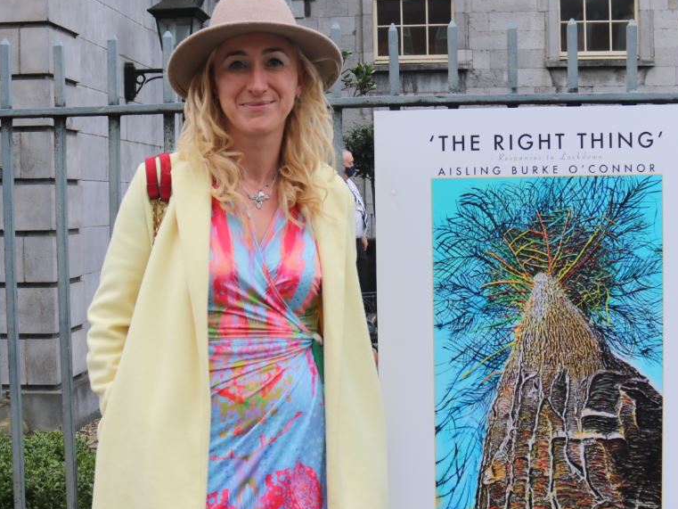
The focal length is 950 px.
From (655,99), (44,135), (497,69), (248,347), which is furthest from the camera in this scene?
(497,69)

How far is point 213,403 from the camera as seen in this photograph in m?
2.16

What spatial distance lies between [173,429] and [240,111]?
0.73 metres

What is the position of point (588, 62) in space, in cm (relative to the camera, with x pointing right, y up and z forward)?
(398, 305, 1492)

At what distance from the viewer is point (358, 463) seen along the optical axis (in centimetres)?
221

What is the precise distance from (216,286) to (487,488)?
1098 millimetres

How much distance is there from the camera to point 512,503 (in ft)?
8.97

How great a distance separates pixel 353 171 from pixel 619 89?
742 cm

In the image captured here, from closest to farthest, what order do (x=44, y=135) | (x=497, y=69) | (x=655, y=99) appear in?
(x=655, y=99) < (x=44, y=135) < (x=497, y=69)

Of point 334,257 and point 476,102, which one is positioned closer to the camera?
point 334,257

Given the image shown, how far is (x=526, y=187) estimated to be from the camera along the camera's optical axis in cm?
269

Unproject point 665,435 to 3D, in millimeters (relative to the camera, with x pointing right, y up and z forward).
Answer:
(942, -521, 2700)

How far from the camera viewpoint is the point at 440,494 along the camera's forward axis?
2.74 meters

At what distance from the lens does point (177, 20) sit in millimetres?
7855

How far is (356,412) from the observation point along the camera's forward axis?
2.25m

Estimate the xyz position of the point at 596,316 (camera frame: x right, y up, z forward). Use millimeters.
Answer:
(743, -180, 2707)

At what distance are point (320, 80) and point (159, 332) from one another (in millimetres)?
755

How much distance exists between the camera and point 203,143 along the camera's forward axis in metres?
2.23

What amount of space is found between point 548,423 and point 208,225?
121 cm

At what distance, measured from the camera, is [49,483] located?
3445 millimetres

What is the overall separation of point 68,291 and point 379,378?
38.3 inches

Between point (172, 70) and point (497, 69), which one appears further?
point (497, 69)

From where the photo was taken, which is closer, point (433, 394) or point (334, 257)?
point (334, 257)
